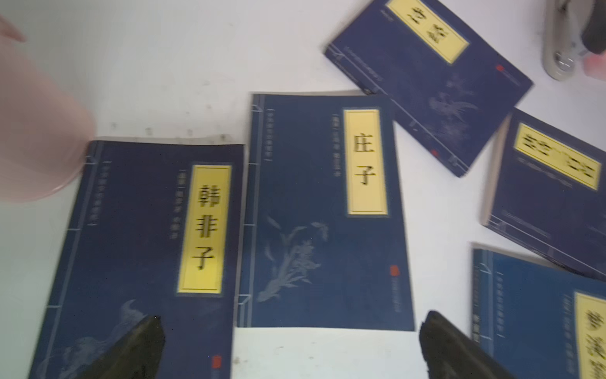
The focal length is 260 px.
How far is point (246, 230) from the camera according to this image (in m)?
0.22

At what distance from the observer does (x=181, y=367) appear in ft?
0.61

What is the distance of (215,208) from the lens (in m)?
0.22

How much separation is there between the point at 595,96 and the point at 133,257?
534 mm

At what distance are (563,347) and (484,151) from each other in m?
0.17

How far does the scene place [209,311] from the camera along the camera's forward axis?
0.648 ft

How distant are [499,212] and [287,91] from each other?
0.781 ft

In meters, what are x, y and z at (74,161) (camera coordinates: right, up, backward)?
(-0.190, 0.022, -0.210)

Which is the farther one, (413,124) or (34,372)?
(413,124)

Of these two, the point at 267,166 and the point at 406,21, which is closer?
the point at 267,166

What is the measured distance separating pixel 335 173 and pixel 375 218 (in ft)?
0.17

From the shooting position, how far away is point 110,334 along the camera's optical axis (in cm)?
18.9

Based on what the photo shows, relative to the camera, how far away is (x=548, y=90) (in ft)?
1.05

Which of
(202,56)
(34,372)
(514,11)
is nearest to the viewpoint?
(34,372)

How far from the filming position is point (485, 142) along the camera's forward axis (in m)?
0.28

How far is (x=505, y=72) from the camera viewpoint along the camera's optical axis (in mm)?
302

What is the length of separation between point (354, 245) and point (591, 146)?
299 millimetres

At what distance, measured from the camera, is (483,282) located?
24.4cm

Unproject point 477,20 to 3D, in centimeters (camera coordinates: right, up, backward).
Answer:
(22.3, 20.3, -33.5)

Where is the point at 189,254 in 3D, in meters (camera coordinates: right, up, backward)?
(-0.090, -0.048, -0.206)

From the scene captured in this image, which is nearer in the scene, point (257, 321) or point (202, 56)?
point (257, 321)

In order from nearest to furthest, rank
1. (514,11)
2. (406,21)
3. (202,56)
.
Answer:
(202,56)
(406,21)
(514,11)

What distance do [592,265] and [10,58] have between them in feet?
1.62
